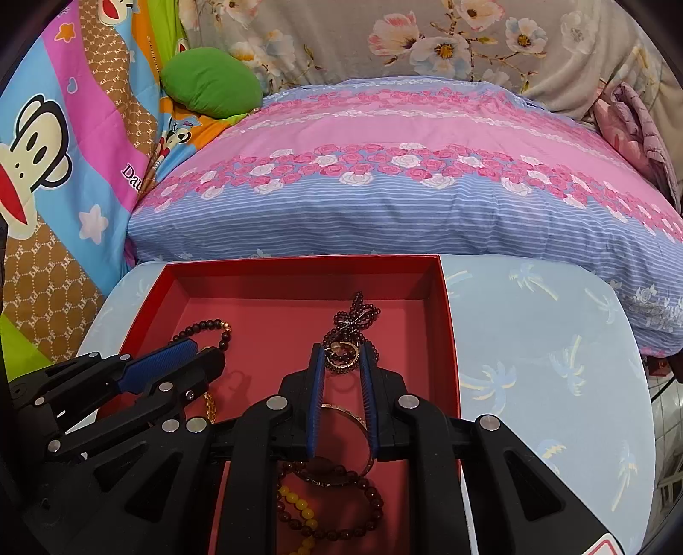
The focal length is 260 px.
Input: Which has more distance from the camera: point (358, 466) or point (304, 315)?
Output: Point (304, 315) is farther.
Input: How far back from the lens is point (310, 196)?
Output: 10.6 inches or so.
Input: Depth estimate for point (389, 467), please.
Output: The depth is 5.1 inches.
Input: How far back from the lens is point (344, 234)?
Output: Looks like 10.9 inches.
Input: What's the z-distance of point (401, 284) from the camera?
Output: About 7.7 inches from the camera.
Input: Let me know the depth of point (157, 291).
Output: Around 7.8 inches.
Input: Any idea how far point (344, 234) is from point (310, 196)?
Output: I get 2.1 inches.
